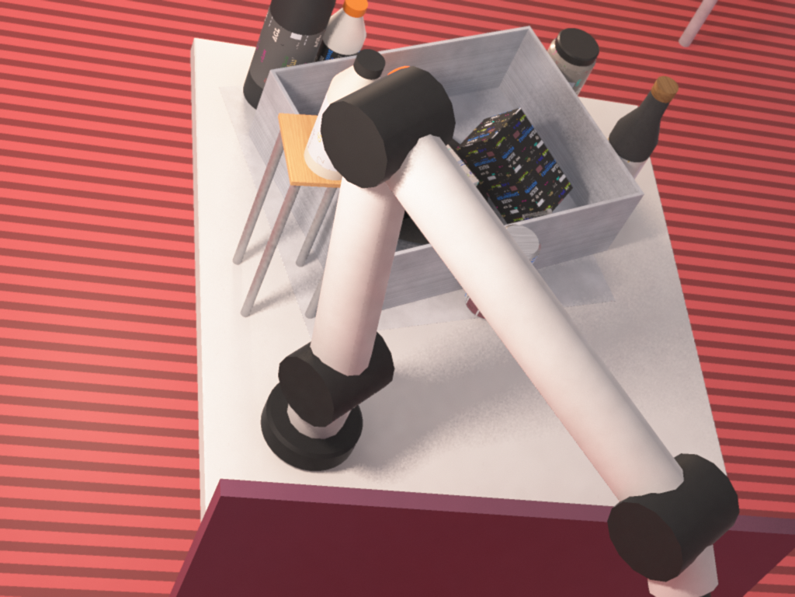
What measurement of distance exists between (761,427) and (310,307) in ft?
4.923

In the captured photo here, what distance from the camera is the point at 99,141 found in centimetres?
303.3

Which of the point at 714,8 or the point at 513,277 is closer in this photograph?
the point at 513,277

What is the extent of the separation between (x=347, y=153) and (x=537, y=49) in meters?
0.748

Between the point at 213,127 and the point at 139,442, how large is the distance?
2.677 feet

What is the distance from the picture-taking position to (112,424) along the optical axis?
2679 mm

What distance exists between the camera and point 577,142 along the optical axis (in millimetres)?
2111

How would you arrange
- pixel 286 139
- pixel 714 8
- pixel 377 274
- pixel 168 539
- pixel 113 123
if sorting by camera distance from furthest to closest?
pixel 714 8 → pixel 113 123 → pixel 168 539 → pixel 286 139 → pixel 377 274

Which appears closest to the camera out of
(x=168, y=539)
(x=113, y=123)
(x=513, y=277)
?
(x=513, y=277)

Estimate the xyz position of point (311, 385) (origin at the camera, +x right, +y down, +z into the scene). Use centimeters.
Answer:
(-9.0, 9.2, 167.2)

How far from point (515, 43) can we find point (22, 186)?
114.6cm

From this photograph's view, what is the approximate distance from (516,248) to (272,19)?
25.13 inches

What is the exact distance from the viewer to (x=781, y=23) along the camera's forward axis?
391.3 centimetres

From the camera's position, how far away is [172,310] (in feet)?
9.361

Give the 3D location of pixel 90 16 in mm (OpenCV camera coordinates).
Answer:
(-623, -571, 3217)

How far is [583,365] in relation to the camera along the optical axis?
4.788 ft

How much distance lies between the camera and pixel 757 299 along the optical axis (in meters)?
3.322

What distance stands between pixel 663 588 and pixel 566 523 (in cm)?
23.3

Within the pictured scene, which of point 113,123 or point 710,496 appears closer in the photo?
point 710,496

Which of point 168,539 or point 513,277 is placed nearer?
point 513,277

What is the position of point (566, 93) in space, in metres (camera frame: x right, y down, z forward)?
(0.225, -0.272, 2.107)

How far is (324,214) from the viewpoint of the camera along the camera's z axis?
1860 millimetres

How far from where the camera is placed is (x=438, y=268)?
1.918 m
